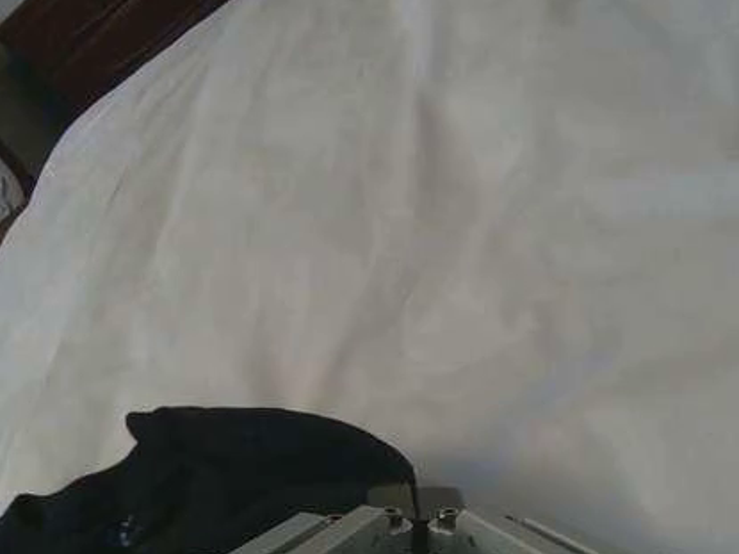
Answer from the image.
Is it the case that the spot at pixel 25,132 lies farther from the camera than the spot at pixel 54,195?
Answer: Yes.
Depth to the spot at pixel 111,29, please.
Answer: Roughly 105.7 inches.
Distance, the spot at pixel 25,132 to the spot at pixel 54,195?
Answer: Roughly 75.8 inches.
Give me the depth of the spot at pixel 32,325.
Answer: Roughly 27.3 inches.
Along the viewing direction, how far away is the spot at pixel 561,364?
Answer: Roughly 10.9 inches.
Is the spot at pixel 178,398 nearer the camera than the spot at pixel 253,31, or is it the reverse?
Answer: The spot at pixel 178,398.
